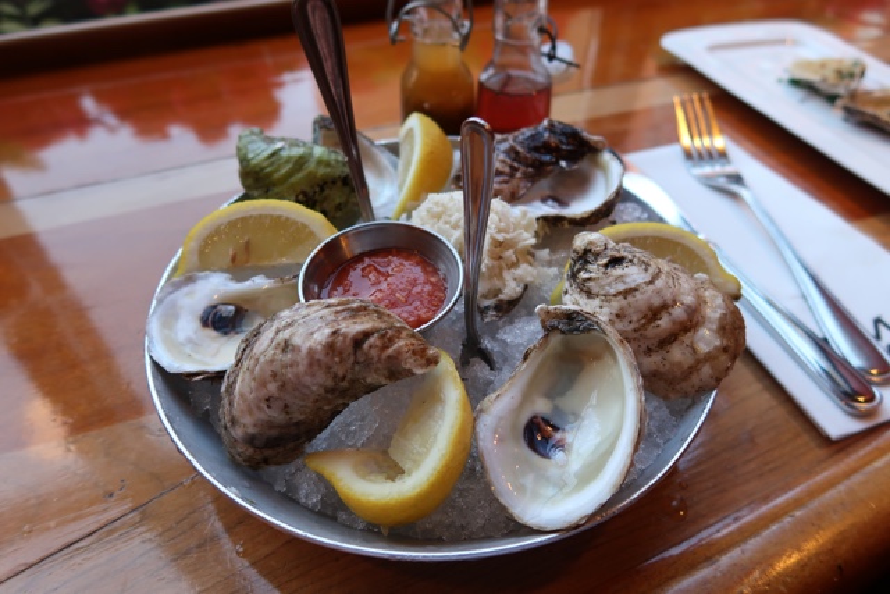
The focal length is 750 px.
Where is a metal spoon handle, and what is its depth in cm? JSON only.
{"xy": [474, 206], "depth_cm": 28.5}
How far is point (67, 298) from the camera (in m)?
0.386
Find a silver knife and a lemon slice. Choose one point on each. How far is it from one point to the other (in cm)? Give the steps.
Silver knife: pixel (775, 317), depth ≈ 35.4 cm
Lemon slice: pixel (668, 251), depth ≈ 33.6 cm
Gap in the image plane ≈ 6.4 cm
Depth gap = 35.4 - 33.6 = 1.8 cm
Straight-line distance = sqrt(gap in the image plane^2 + depth gap^2) = sqrt(6.4^2 + 1.8^2) = 6.6 cm
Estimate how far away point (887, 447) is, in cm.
31.0
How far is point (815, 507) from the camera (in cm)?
29.0
